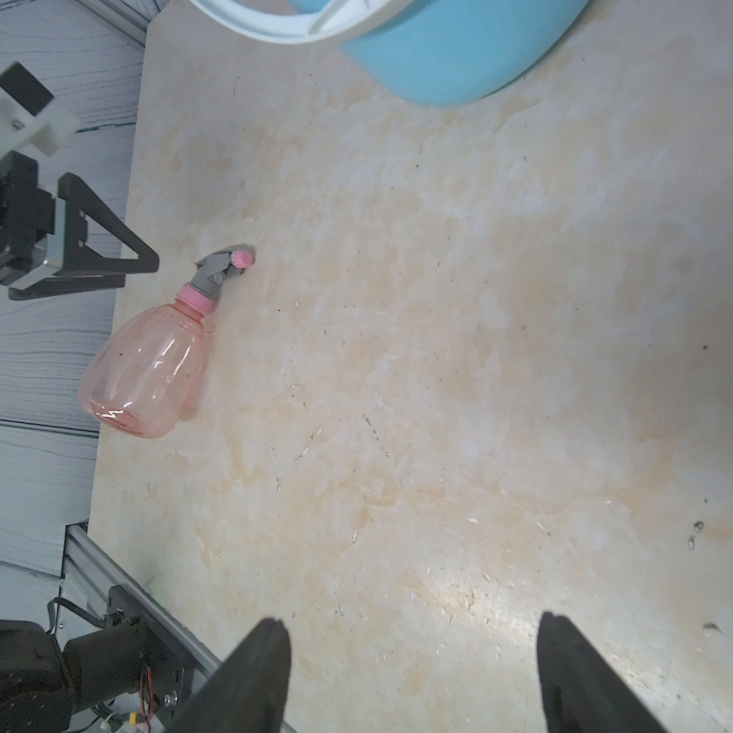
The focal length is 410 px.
### Could the gripper sweep through the whole left half of the photo and hit the pink spray bottle located at (x=143, y=377)?
A. no
B. yes
B

### Seen through the front of a slide of this image, which side holds the pink spray bottle located at (x=143, y=377), left or right?
A. left
B. right
A

